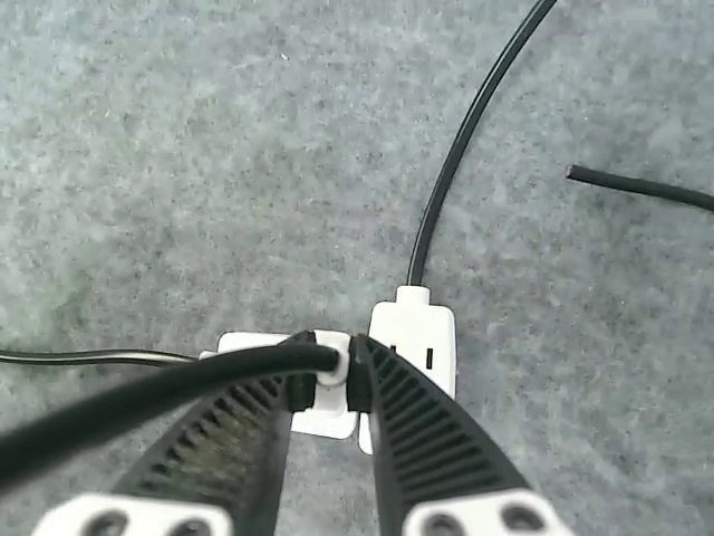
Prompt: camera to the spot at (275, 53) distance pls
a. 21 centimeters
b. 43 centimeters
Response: a.

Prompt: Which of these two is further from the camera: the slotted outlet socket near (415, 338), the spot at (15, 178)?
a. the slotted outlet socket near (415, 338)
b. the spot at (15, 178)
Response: b.

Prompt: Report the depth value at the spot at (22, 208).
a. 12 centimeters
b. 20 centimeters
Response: b.

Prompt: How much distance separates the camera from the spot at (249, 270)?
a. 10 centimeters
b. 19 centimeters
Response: b.

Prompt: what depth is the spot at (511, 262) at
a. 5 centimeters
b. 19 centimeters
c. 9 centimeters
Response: b.

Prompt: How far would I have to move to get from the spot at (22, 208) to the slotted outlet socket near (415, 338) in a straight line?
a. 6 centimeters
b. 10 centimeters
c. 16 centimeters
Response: c.

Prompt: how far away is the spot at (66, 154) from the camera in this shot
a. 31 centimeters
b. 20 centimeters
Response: b.

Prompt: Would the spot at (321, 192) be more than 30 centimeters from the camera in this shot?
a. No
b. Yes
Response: a.

